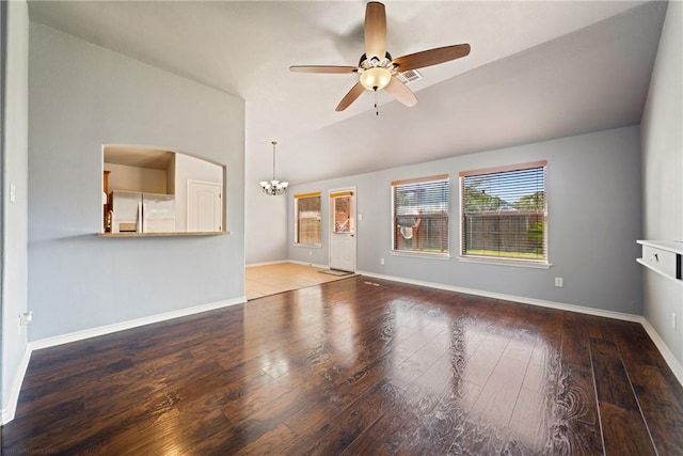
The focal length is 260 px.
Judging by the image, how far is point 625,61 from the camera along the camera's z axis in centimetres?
243

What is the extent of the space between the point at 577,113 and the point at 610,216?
130 cm

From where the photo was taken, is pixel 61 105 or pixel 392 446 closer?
pixel 392 446

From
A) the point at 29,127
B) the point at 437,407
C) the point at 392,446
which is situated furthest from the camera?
the point at 29,127

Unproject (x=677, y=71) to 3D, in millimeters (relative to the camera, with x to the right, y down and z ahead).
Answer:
(2331, -1090, 1812)

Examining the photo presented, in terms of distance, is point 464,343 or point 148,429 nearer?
point 148,429

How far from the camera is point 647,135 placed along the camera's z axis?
8.79 feet

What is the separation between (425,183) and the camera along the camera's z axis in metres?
4.96

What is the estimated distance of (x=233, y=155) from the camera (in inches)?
143

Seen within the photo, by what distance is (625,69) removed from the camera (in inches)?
98.8

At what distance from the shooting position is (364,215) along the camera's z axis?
5980 mm

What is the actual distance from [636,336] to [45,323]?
5.66 m

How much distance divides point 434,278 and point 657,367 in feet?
9.29

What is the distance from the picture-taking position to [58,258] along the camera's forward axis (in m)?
2.44

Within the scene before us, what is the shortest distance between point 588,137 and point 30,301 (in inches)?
246

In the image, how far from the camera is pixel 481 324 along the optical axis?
2963mm

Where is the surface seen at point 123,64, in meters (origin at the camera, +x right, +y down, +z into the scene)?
(-2.30, -1.72, 2.74)

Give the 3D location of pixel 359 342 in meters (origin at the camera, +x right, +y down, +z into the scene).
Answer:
(0.17, 1.09, 2.50)

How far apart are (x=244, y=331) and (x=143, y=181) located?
3.98m

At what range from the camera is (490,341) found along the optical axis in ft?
8.29

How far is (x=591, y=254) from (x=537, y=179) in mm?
1175

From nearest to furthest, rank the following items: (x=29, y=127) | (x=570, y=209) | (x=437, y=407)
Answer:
(x=437, y=407)
(x=29, y=127)
(x=570, y=209)

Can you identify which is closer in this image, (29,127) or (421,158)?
(29,127)
